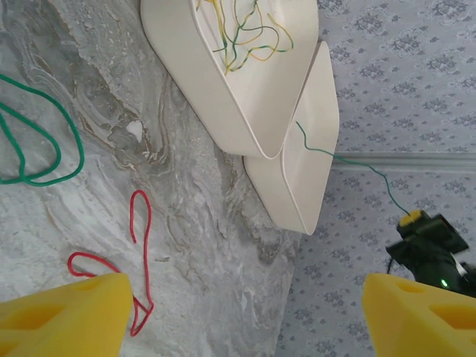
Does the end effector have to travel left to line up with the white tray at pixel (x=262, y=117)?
No.
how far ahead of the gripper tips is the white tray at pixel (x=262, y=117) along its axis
39.8cm.
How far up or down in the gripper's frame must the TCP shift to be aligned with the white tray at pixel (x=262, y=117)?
4.1cm down.
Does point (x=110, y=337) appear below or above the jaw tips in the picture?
Below.
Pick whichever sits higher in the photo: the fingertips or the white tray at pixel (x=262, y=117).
The white tray at pixel (x=262, y=117).
